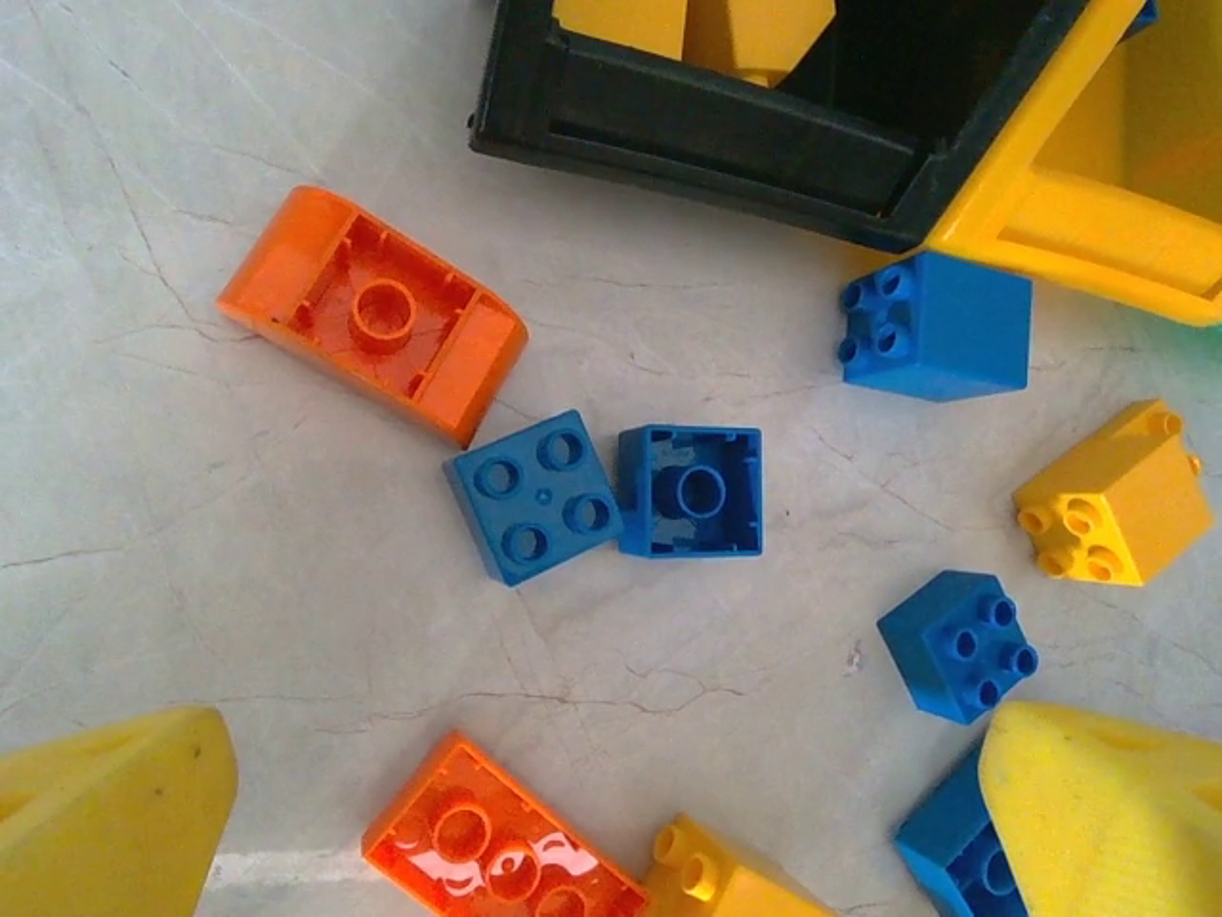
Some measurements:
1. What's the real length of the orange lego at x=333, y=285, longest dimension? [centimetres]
5.9 centimetres
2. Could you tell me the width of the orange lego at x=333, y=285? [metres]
0.032 metres
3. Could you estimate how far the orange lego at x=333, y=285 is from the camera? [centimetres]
15.8 centimetres
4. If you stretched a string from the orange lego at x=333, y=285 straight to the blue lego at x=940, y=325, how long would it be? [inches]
6.0 inches
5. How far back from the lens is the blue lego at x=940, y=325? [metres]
0.197 metres
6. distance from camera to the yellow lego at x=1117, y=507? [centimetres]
21.5 centimetres
